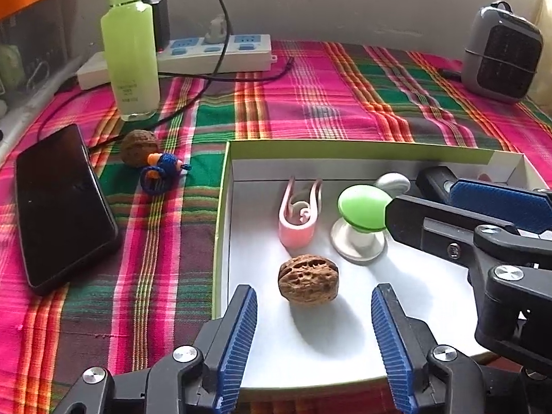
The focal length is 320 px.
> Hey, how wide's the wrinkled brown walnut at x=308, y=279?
1.1 inches
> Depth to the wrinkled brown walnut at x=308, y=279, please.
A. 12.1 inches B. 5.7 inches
B
